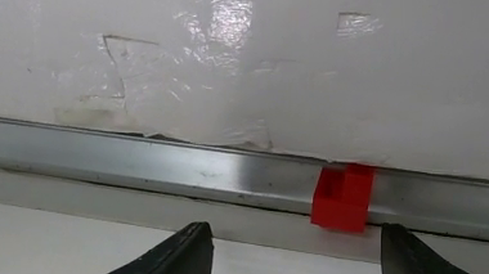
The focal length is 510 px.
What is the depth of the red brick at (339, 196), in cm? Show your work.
Real span: about 1.6 cm
Edges: (315, 192), (369, 201)
Apparent span = sqrt((369 - 315)^2 + (201 - 192)^2) = 55 px
Distance = focal length * real span / apparent span = 510 * 1.6 / 55 = 14.8 cm
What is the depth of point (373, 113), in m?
0.121
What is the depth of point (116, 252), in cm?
16.9
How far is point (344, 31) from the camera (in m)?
0.112
